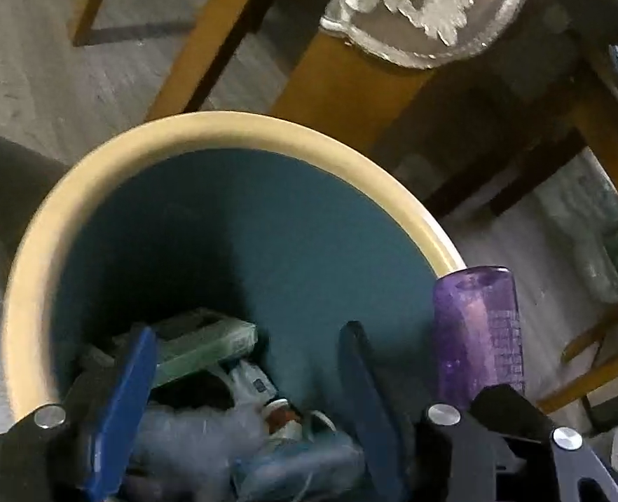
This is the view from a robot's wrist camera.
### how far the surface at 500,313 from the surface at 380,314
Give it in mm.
approx 172 millimeters

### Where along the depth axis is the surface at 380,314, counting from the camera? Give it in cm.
Estimated at 31.2 centimeters.

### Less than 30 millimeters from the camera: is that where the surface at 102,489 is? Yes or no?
No.

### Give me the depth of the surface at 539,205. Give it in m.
Close to 1.142 meters.

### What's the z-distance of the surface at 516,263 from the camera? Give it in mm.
Estimated at 885 millimeters.

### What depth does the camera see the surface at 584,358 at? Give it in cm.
Close to 88.4 centimeters.

